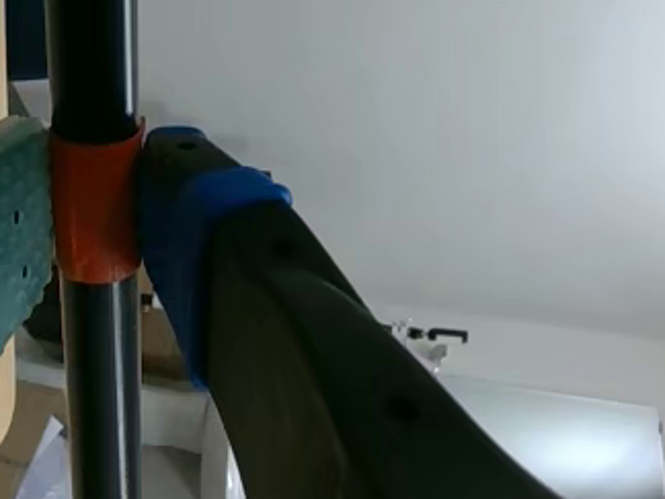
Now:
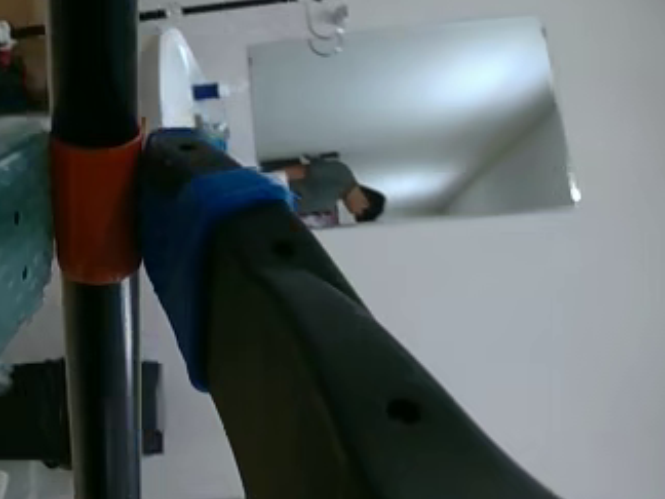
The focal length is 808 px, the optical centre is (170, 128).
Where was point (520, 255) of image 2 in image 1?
out of view
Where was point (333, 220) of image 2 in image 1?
out of view
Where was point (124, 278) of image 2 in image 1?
on the gripper
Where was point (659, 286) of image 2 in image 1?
out of view
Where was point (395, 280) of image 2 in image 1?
out of view
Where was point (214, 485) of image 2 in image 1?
out of view
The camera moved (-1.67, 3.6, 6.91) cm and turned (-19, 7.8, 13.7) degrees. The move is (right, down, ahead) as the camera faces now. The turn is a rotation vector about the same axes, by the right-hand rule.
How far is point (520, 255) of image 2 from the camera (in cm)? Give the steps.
Same point in image 1: out of view, so can't triangulate
Estimated depth ~ 238.0 cm
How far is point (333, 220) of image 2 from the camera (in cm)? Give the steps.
Same point in image 1: out of view, so can't triangulate
Estimated depth ~ 252.1 cm
